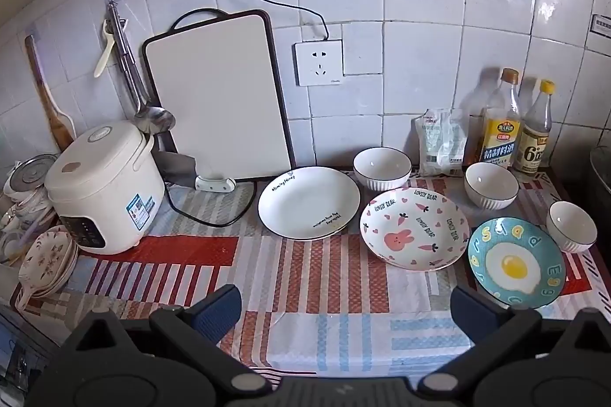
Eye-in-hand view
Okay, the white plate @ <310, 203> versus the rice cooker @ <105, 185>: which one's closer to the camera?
the rice cooker
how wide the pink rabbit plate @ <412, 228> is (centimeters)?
19.8cm
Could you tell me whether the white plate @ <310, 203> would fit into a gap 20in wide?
yep
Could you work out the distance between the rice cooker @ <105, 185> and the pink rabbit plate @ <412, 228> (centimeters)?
58.2cm
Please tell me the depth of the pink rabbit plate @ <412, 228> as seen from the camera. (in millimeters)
604mm
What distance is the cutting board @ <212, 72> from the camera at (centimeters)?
55.9cm
